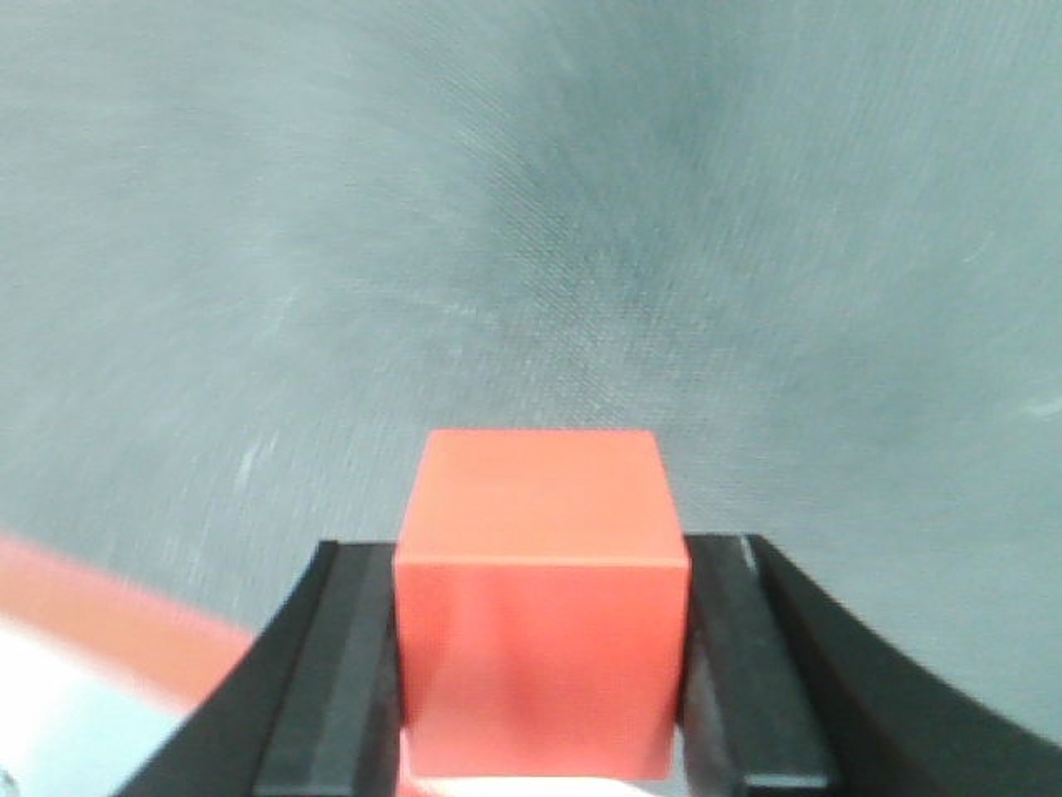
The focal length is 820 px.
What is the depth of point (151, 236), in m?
0.241
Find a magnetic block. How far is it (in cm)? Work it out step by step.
Location: (543, 560)
Opposite edges: (396, 601), (685, 606)
Apparent size = sqrt((685 - 396)**2 + (606 - 601)**2) = 289 px
Physical size ~ 3.4 cm
Depth = focal length * physical size / apparent size = 820 * 3.4 / 289 = 9.6 cm
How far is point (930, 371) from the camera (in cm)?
21.6
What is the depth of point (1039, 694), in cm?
21.7
